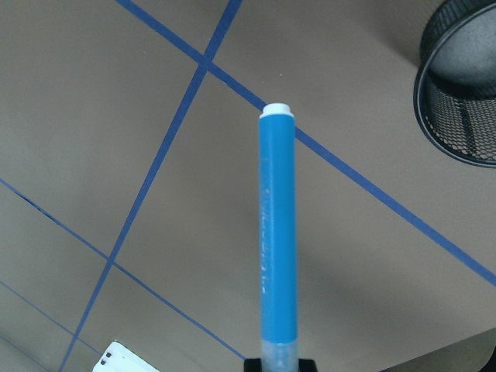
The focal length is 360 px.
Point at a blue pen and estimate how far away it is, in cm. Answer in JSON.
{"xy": [276, 123], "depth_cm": 14.0}
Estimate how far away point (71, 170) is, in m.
0.507
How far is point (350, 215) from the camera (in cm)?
37.2
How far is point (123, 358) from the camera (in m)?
0.789
